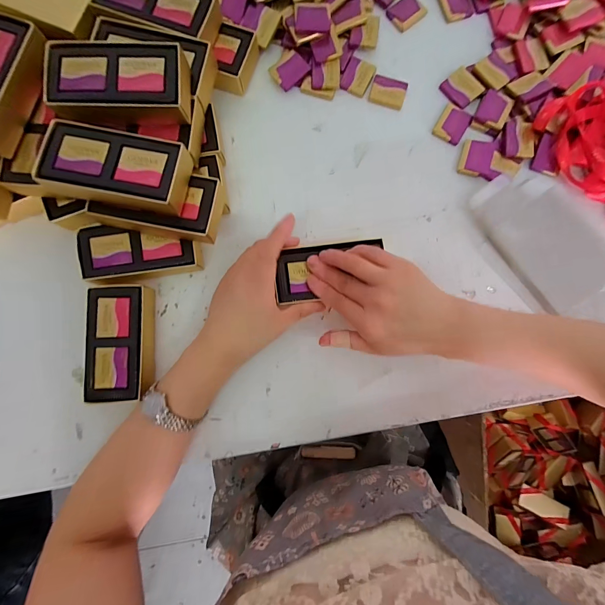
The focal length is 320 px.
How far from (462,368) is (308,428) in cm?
17.7

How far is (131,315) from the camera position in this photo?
31.3 centimetres

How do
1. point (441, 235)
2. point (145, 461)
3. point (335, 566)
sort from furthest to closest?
point (441, 235), point (145, 461), point (335, 566)

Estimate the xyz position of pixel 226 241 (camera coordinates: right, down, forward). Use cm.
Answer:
(-8.4, -6.7, 35.2)

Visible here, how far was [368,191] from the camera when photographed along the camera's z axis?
36.1 centimetres

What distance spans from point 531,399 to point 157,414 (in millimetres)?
376

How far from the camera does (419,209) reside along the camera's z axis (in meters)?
0.358

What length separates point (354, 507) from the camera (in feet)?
0.978

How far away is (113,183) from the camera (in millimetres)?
265

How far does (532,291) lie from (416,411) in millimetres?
179

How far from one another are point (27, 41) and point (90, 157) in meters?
0.122

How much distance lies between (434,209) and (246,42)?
27.6cm

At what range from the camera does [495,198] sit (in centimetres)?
34.5

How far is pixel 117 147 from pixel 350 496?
0.388 meters

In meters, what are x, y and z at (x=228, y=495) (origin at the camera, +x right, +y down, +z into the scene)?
(-0.125, 0.327, 0.538)

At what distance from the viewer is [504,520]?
852 mm

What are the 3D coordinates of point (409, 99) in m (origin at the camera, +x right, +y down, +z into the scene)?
(0.124, -0.235, 0.368)

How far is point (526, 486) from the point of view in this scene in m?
0.850

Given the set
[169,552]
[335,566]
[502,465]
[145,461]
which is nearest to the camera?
[335,566]

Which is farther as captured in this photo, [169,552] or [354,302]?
[169,552]

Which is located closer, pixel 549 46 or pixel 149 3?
pixel 149 3

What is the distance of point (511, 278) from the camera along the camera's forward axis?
0.347 meters

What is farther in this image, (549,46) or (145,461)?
(549,46)
